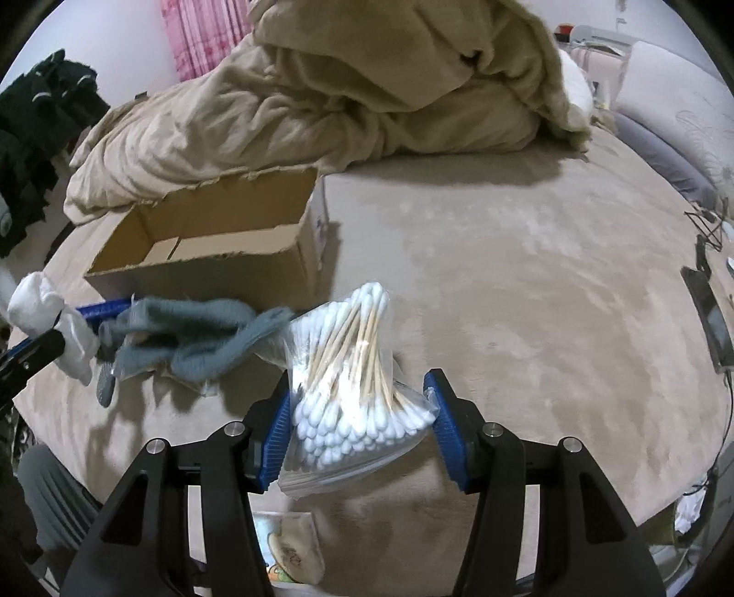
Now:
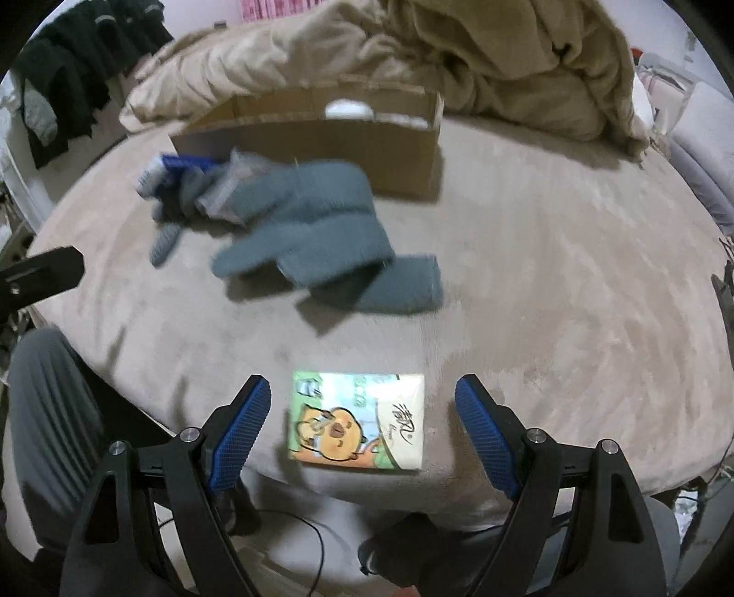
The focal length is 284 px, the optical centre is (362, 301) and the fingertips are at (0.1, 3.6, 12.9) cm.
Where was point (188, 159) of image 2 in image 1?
[100, 309]
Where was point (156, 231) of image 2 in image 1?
[98, 368]
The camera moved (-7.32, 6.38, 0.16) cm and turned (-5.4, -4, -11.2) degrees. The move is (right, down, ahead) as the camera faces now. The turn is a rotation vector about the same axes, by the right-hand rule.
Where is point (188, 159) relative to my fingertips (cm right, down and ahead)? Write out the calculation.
Match in image 1: (100, 309)
Lens distortion: too large to triangulate
Depth by eye: about 18.4 cm
Right of the camera: about -14.8 cm
Down from the camera: about -12.0 cm
From the fingertips = (right, down, depth) - fingertips = (-14.8, -12.0, 18.4) - (0.1, 3.6, 12.9) = (-14.9, -15.6, 5.5) cm
Is that point where the fingertips would close? no
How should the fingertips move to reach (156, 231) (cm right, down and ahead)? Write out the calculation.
Match in image 1: (98, 368)
Lens distortion: too large to triangulate
Depth by eye: about 21.6 cm
Right of the camera: about -20.0 cm
Down from the camera: about -6.8 cm
From the fingertips = (right, down, depth) - fingertips = (-20.0, -6.8, 21.6) - (0.1, 3.6, 12.9) = (-20.1, -10.4, 8.7) cm
Is that point where the fingertips would close? no
